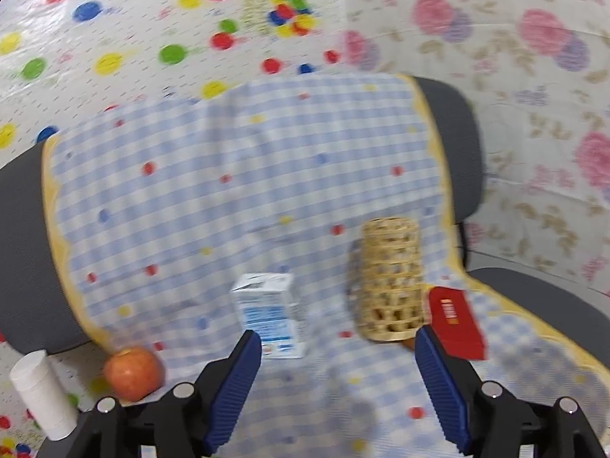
### With the gripper camera view in mind, would the woven beige roll be wider than 0.1 m?
no

### Pretend the robot grabs the woven beige roll and brings it to the milk carton at x=267, y=301. Does the gripper carry it left or right in the frame?
left

